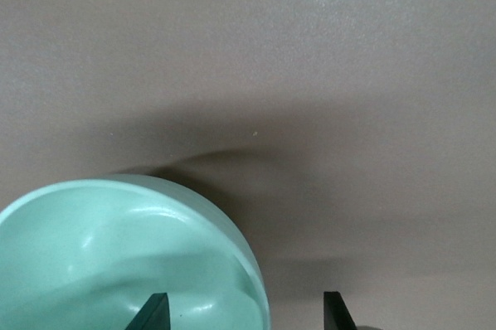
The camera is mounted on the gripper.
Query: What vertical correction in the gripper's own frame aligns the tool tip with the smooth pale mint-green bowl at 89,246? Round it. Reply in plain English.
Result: The up/down offset of the smooth pale mint-green bowl at 89,246 from the tool axis, in the gripper's frame, is 2 centimetres up.
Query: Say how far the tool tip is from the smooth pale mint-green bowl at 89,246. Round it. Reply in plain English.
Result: The distance from the fingertips to the smooth pale mint-green bowl at 89,246 is 10 centimetres.
